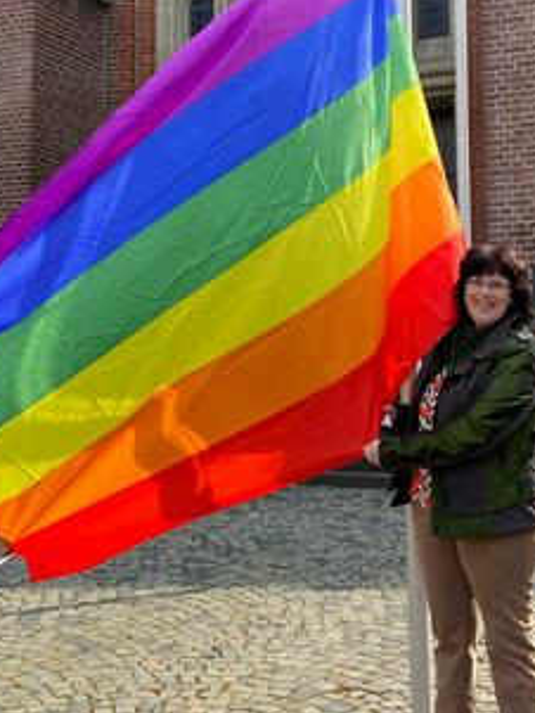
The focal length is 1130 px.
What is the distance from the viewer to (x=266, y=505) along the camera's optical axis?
32.1 ft

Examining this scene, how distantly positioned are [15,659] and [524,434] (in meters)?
2.85

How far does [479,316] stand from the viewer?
11.5 ft

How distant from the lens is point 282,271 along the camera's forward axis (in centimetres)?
354

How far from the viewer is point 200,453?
3.51 metres

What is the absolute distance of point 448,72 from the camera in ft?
41.1

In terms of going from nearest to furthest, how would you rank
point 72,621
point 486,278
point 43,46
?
point 486,278 → point 72,621 → point 43,46

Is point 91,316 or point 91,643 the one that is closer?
point 91,316

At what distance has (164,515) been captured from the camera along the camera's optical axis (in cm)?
347

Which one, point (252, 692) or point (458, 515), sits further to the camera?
point (252, 692)

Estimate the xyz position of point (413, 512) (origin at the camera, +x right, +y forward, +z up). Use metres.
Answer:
(0.47, 3.79, -0.51)

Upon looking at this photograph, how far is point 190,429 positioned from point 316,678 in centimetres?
188

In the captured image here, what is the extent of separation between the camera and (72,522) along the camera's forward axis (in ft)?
11.1

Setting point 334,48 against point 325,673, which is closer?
point 334,48

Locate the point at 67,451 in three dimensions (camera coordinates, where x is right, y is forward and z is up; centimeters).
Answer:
(-60, 341, -28)

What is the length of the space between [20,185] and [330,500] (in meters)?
5.07

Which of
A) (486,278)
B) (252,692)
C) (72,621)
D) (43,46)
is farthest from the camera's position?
(43,46)

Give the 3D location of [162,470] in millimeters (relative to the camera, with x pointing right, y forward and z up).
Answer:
(-323, 3481, -343)

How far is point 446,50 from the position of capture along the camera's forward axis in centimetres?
1252

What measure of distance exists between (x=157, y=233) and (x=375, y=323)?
29.1 inches

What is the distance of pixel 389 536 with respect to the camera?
8298 mm

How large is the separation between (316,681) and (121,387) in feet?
6.66

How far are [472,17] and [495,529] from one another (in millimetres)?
10140
